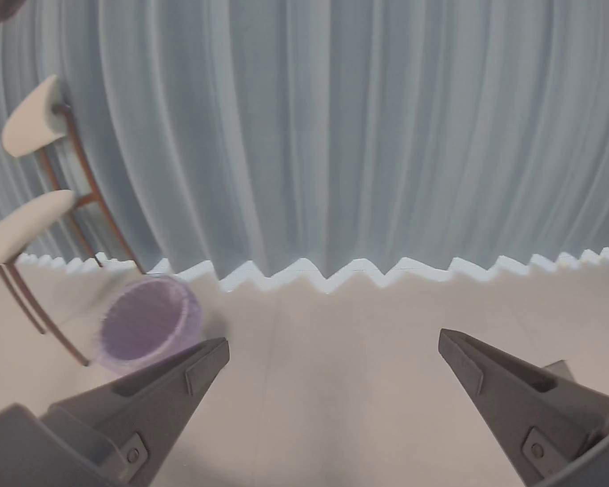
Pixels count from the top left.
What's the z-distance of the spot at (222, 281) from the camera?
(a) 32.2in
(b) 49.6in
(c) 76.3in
(a)
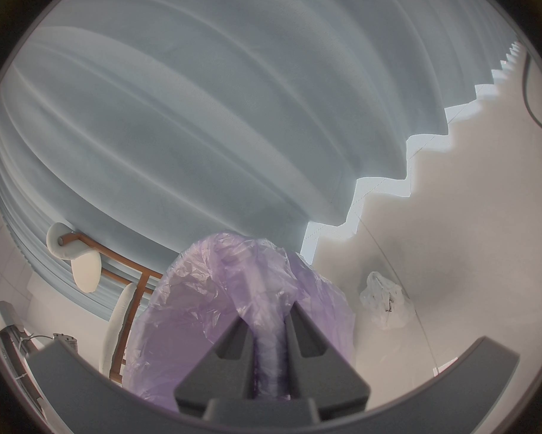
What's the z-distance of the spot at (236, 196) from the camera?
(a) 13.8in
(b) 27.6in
(a)
